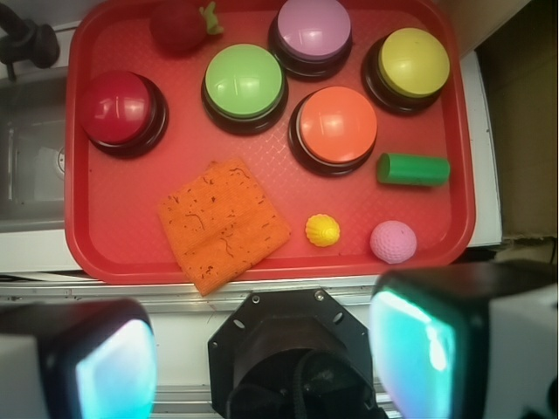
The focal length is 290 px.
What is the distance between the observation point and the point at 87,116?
0.894ft

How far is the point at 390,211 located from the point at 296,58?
0.18 m

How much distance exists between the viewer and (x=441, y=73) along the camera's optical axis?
265 mm

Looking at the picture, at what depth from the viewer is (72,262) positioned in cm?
29.5

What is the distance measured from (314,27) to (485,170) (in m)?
0.24

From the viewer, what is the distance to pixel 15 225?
0.30m

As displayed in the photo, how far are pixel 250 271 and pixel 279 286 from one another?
34 millimetres

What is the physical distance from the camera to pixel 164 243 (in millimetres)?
294

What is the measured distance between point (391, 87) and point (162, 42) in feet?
0.77

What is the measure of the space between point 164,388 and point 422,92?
40.0 centimetres

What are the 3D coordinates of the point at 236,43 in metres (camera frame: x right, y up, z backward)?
(-0.031, 0.183, -0.302)

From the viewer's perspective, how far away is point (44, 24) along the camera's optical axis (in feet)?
0.94

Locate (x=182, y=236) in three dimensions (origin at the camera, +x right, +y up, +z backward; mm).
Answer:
(-79, -21, -273)

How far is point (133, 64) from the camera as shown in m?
0.30

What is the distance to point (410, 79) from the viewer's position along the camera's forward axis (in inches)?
10.41

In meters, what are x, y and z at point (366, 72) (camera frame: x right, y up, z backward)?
(0.103, 0.145, -0.288)

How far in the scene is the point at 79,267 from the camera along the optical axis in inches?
11.59

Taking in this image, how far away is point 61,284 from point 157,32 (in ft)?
0.92
